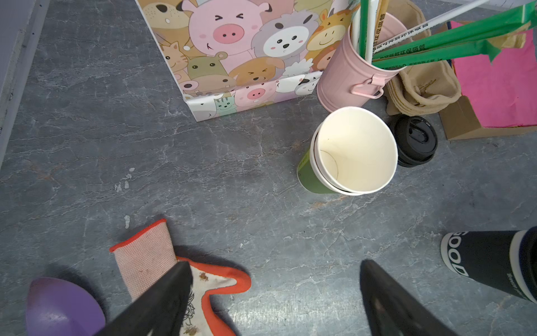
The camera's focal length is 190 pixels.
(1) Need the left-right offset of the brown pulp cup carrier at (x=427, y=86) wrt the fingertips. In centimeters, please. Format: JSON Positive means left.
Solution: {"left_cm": -28.0}
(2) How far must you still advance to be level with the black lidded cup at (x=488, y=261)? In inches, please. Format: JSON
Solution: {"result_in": 4.3}
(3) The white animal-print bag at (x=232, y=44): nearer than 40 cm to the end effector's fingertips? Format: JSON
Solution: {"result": true}
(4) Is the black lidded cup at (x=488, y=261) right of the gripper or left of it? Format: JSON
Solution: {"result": "right"}
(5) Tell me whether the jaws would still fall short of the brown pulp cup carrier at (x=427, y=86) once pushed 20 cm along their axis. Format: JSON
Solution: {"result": true}
